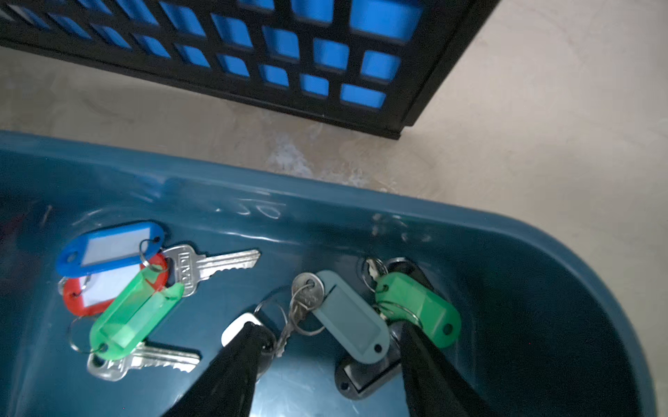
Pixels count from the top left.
jaw alignment to the key @ (147,355) - left 9.3 centimeters and down 2.8 centimeters
gripper lateral delta to the green tag @ (400,290) - right 3.5 centimeters
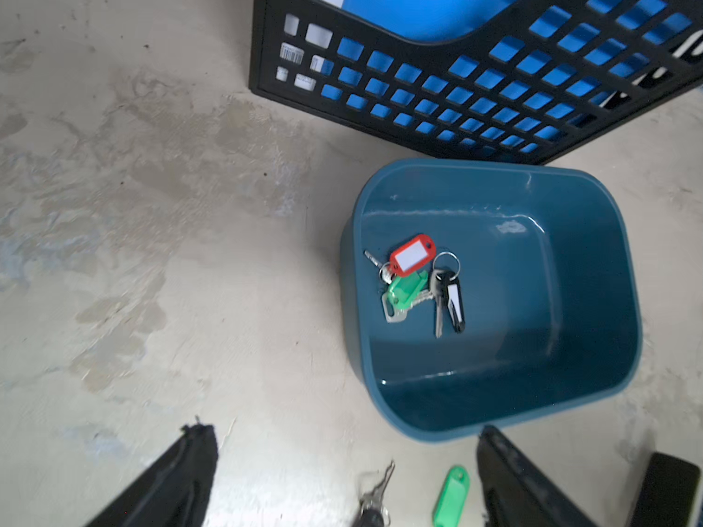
jaw alignment to the green tag @ (448,509) - right 8.0 centimeters and down 18.3 centimeters
gripper lateral delta to the red tag @ (414,253) - right 5.6 centimeters
